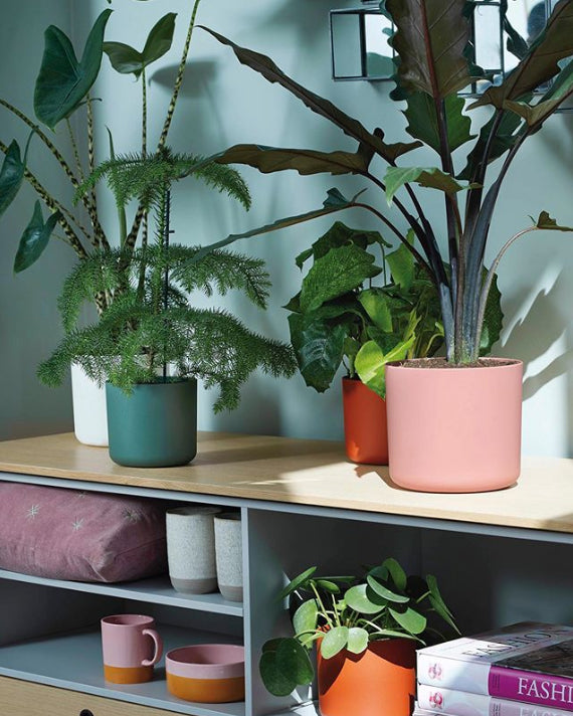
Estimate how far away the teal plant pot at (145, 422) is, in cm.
326.1
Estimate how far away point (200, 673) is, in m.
3.175
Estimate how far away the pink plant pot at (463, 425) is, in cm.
298.1
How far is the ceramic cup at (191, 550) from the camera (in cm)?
320.6
